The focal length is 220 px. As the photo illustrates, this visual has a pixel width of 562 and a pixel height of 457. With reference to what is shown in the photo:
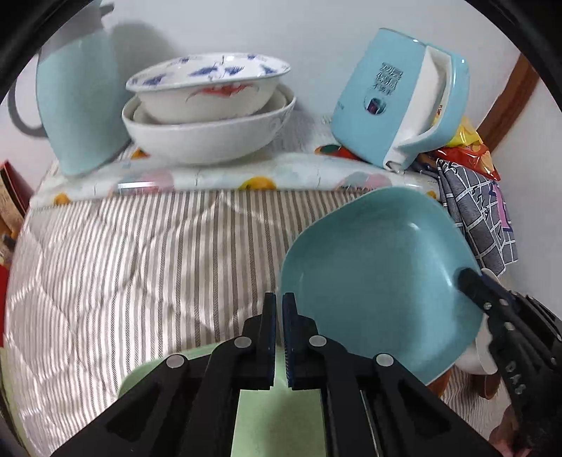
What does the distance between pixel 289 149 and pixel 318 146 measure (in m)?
0.047

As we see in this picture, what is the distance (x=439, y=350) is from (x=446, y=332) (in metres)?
0.016

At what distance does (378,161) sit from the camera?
25.4cm

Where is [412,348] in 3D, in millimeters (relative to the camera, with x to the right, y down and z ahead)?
(110, 85, 135)

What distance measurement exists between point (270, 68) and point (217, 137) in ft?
0.467

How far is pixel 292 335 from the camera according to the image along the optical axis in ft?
0.285

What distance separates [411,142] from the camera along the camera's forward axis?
0.193m

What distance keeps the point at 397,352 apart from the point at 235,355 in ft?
0.447

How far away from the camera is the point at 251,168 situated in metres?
0.207

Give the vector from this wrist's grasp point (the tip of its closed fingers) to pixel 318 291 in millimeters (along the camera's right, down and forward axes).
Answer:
(30, 0, 23)

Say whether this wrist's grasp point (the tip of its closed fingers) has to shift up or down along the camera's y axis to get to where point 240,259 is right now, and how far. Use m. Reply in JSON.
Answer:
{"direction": "up", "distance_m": 0.022}

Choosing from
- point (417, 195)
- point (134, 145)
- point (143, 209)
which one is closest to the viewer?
point (417, 195)

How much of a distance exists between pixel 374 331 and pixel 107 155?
0.354 m

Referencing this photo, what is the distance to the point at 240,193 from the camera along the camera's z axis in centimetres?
21.5

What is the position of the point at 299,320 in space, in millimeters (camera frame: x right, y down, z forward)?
(11, 36, 98)

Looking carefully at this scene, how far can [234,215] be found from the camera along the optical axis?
0.203m

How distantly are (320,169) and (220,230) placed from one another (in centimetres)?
12.1

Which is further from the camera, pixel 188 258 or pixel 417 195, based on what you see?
pixel 188 258

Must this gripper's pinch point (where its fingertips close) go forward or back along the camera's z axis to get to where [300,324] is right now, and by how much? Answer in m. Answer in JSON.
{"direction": "back", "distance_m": 0.035}

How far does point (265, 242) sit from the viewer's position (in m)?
0.195

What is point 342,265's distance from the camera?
15.9cm

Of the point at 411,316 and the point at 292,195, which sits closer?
the point at 411,316

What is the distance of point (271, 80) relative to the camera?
15.4 cm

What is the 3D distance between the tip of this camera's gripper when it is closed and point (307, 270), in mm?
36

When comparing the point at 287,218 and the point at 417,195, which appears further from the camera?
the point at 287,218

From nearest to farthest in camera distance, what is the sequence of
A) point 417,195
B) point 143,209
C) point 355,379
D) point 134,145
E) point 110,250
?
point 355,379
point 417,195
point 110,250
point 143,209
point 134,145

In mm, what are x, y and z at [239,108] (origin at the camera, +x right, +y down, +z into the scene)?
(-33, -120, 161)
